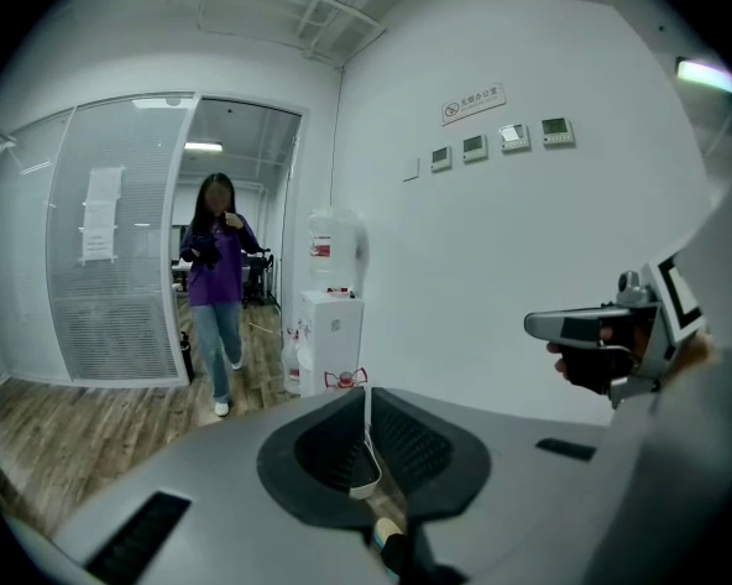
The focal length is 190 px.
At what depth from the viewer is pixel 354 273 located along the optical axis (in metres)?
1.019

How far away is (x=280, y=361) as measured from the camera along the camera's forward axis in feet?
5.697

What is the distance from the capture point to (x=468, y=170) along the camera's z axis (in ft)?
1.686

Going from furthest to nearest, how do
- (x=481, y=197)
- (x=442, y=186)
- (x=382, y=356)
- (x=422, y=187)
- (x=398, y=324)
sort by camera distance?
(x=382, y=356) > (x=398, y=324) > (x=422, y=187) > (x=442, y=186) > (x=481, y=197)

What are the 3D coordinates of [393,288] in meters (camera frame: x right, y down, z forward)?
(0.125, -0.017, 0.836)

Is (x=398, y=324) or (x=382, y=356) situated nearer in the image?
(x=398, y=324)

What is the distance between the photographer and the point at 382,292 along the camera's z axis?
0.898 m

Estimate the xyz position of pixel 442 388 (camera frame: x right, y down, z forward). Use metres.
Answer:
(0.286, 0.362, 0.626)

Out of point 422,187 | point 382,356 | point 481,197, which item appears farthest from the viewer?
point 382,356

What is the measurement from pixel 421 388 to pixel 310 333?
0.587m

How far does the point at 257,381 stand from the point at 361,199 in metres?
1.620

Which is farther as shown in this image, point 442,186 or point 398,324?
point 398,324

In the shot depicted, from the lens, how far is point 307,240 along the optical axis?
1.397 meters

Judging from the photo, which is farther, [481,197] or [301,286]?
[301,286]

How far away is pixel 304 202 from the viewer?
1.368 meters

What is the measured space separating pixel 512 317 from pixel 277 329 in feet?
8.927

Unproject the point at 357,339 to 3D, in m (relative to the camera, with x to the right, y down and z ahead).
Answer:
(-0.046, 0.270, 1.051)

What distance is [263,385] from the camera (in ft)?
4.437

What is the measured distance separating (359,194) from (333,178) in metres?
0.470

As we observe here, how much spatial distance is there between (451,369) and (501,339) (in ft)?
0.689

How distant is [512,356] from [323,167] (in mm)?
1687

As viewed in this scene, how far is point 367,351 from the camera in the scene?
1.014 metres

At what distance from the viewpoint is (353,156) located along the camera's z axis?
3.562 ft
